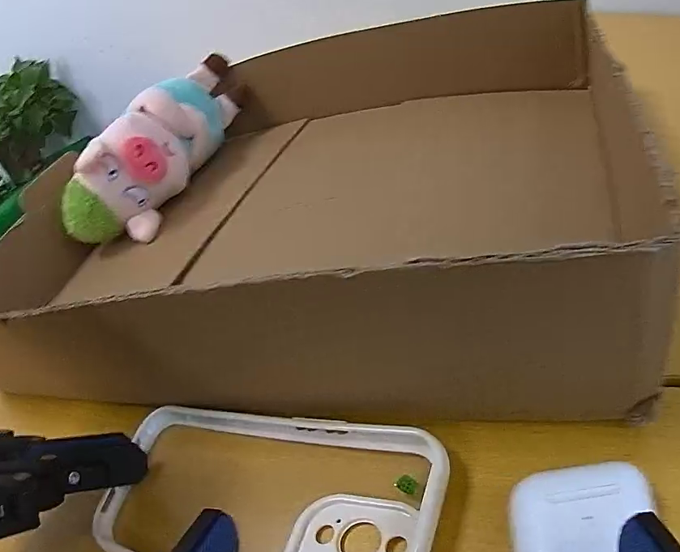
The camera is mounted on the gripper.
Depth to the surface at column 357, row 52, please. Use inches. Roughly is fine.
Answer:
17
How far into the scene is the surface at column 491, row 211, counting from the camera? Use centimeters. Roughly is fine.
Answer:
26
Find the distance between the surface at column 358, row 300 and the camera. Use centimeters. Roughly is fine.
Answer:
13
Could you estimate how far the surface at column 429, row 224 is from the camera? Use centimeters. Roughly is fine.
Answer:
27
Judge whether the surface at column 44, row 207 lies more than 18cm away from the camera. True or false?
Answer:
True
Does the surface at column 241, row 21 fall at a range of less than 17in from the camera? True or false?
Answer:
False
